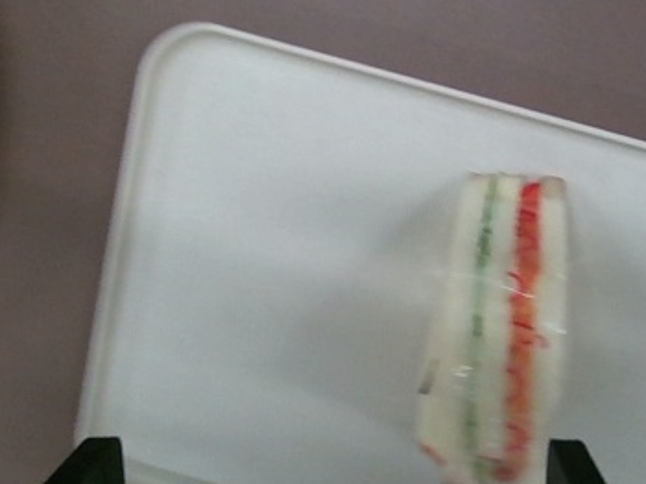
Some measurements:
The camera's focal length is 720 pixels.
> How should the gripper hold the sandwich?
Gently, without squashing it
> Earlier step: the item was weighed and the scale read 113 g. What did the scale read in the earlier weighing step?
113 g
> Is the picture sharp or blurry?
The picture is somewhat blurry, with soft edges and little fine detail.
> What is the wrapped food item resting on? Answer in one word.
Tray
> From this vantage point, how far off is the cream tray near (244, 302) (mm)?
Around 386 millimeters.
